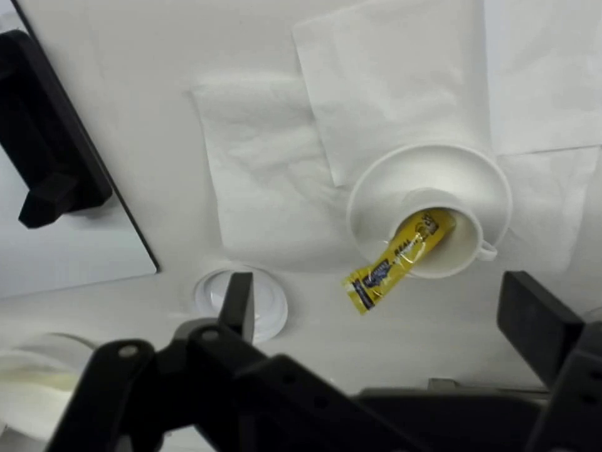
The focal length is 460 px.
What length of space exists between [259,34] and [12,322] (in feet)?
1.418

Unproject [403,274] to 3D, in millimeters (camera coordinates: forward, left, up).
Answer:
(321, -71, -34)

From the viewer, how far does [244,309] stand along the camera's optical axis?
0.129m

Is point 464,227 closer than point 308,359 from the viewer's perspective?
Yes

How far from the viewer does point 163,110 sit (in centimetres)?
34.5

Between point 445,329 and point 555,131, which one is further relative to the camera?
point 445,329

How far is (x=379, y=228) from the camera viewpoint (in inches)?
14.92

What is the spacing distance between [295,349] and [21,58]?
1.161 ft

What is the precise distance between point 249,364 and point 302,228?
0.943 feet

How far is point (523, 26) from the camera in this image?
11.27 inches

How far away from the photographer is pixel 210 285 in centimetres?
43.7

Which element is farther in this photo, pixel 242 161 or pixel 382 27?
pixel 242 161

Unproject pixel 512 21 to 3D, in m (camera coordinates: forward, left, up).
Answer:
(0.285, -0.129, 0.125)

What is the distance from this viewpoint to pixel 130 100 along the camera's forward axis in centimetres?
34.4

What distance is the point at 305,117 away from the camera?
0.333m

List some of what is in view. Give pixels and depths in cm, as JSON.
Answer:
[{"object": "small white mug", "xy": [456, 254], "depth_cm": 33.5}, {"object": "yellow packet", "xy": [390, 267], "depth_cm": 32.1}, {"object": "white plate", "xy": [452, 166], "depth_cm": 34.1}]

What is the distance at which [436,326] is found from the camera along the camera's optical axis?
44.2 centimetres

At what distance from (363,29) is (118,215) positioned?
0.259 metres
